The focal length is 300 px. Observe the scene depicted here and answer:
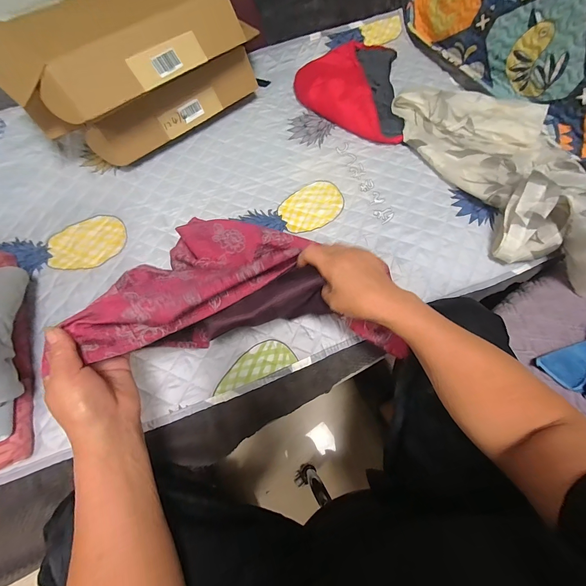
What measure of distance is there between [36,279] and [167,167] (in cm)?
33.3

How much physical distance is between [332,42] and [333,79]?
0.26 meters

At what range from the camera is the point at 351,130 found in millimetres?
705

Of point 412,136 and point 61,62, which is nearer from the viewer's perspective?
point 61,62

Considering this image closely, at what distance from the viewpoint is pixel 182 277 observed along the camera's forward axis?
372 mm

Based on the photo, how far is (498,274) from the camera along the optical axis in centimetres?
56.1

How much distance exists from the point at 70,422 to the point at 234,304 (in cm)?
20.9

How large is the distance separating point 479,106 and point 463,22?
35.0cm

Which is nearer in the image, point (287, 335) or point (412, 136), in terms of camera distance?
point (287, 335)

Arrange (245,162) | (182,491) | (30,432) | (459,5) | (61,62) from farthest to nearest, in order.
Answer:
(459,5) → (245,162) → (61,62) → (30,432) → (182,491)

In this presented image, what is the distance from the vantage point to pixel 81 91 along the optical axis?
1.630 ft

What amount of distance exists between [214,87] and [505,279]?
28.79 inches

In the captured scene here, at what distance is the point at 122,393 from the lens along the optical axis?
1.046 feet

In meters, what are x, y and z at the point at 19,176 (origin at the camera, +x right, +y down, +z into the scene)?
(-0.594, -0.254, 0.649)

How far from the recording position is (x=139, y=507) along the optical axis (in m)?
0.29

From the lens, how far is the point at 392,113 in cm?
68.9

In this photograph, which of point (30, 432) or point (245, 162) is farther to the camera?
point (245, 162)

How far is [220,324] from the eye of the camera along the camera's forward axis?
0.39 metres

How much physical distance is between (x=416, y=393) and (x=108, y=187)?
708 millimetres

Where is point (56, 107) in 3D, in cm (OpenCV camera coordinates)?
(-39.9, -31.2, 50.2)

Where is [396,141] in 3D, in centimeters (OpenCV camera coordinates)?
(23.5, -34.4, 67.7)

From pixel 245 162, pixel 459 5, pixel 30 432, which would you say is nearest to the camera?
pixel 30 432

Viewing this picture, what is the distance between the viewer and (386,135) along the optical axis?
68.4cm
